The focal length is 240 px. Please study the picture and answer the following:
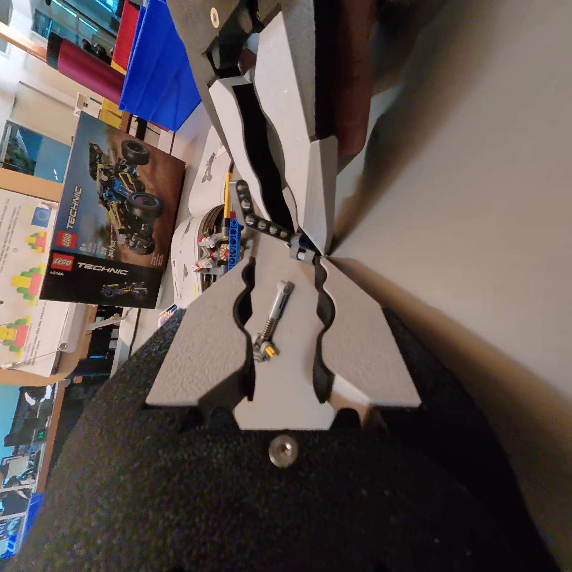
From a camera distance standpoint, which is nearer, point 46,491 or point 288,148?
point 46,491

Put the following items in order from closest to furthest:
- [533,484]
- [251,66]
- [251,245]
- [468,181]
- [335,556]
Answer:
1. [335,556]
2. [533,484]
3. [468,181]
4. [251,66]
5. [251,245]

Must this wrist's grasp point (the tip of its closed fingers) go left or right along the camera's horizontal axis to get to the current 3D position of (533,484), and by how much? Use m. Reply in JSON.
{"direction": "right", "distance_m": 0.077}

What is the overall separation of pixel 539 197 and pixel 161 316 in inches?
16.39

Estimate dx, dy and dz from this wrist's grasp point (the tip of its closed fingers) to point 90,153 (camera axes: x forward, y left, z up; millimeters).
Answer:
(178, 269, 167)

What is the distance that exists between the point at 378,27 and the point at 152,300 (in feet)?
1.372

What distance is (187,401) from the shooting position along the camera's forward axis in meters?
0.063

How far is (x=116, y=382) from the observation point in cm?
6.7

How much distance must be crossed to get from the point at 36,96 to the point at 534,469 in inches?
318.90

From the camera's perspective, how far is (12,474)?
3.829 m

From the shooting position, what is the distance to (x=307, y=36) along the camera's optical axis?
0.261ft

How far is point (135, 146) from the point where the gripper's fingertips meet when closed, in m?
0.368

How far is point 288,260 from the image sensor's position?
17.8 cm

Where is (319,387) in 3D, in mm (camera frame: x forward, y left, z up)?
(79, -11, -34)

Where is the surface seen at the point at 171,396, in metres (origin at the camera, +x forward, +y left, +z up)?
(0.064, 0.030, -0.030)

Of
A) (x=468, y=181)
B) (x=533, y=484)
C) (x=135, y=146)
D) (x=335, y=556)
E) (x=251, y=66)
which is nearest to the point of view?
(x=335, y=556)

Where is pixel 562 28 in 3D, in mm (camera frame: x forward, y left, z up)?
(87, -100, 93)

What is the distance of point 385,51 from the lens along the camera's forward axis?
14.3 centimetres

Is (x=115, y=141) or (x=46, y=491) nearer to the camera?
(x=46, y=491)

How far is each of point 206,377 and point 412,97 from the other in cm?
16.4

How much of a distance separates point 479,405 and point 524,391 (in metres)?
0.014

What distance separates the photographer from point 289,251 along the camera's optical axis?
0.179 meters

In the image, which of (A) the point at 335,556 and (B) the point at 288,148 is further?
(B) the point at 288,148

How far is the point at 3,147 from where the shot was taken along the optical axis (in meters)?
4.746

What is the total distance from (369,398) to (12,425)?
2457 mm

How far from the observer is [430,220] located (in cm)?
10.9

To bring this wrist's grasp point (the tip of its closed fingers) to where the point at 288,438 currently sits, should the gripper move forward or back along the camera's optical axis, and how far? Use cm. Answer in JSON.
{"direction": "back", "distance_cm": 10.0}
